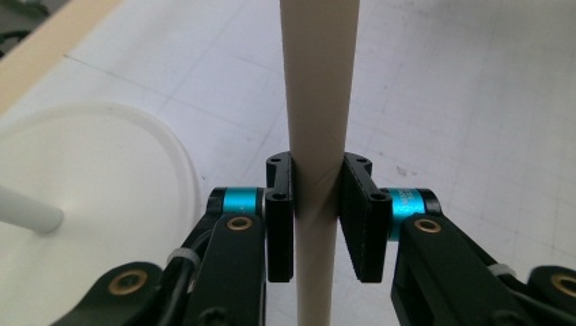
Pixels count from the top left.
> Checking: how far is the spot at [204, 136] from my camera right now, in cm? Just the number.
25.0
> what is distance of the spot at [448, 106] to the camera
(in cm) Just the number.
25.9
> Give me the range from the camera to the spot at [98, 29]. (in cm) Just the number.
31.0
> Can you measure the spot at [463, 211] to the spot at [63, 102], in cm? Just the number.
35.3
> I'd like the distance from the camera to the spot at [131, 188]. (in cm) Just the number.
21.9
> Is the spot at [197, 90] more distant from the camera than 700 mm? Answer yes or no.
No.
